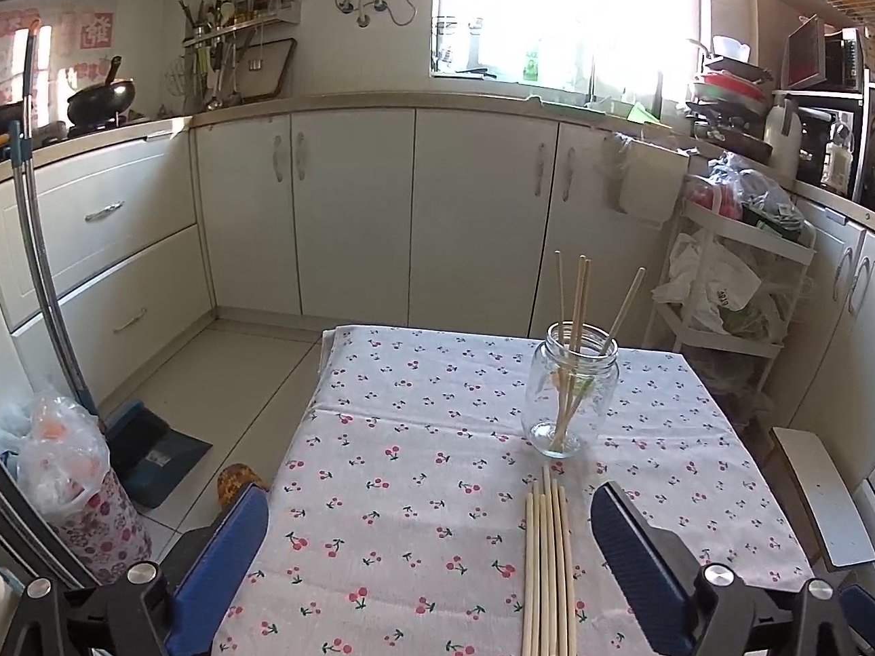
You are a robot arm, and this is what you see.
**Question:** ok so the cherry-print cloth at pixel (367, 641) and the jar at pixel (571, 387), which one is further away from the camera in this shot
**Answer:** The jar.

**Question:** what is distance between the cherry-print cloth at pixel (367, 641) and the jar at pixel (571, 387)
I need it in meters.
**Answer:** 0.257m.

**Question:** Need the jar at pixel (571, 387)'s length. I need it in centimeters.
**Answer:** 13.1cm.

